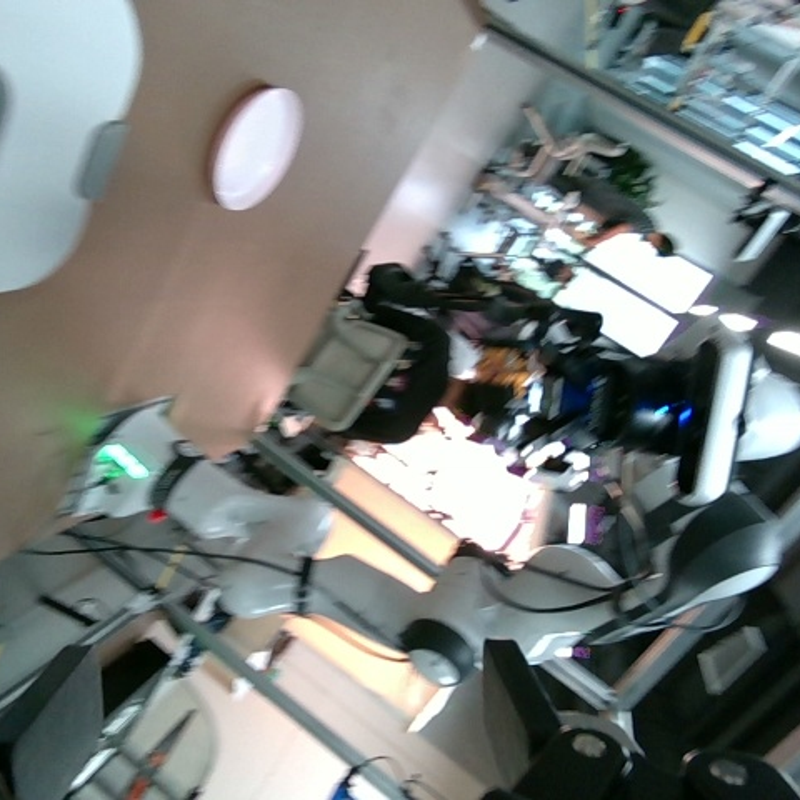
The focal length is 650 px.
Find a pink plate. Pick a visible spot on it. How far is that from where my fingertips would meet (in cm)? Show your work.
Where the fingertips would meet: at (296, 651), depth ≈ 16.4 cm
Pink plate: at (257, 149), depth ≈ 90.8 cm
Forward = object depth - fingertip depth = 90.8 - 16.4 = 74.4 cm
Right of the fingertips ≈ -10.2 cm
Down from the fingertips ≈ -42.6 cm
Total distance = √(forward² + right² + down²) = √(74.4² + (-10.2)² + (-42.6)²) = 86.3 cm
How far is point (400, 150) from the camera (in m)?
1.39
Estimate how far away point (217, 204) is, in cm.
92.6
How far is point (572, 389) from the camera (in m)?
0.58
